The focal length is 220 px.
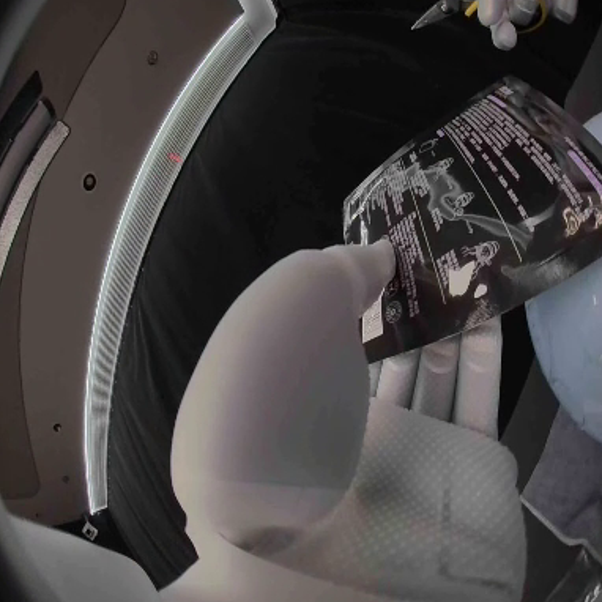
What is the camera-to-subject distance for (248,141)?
927 millimetres

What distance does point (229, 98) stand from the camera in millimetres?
1065

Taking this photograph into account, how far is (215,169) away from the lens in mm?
999

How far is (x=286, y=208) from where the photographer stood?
78.4cm

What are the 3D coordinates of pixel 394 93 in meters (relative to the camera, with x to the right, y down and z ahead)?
(0.358, -0.674, 0.647)

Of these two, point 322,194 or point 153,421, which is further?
point 153,421

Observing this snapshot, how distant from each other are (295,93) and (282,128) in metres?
0.183

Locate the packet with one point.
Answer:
(486, 215)

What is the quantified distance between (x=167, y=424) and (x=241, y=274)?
30.48 inches

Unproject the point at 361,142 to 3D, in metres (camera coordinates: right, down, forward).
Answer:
(0.215, -0.474, 0.686)

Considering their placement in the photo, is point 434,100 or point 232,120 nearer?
point 434,100

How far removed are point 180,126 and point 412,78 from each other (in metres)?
1.251

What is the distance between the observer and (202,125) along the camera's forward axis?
3.615ft

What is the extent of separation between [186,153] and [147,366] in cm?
103.9

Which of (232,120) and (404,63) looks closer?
(404,63)

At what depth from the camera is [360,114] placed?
70.0 centimetres

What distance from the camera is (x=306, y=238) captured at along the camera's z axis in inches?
28.89

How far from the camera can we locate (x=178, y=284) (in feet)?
3.283
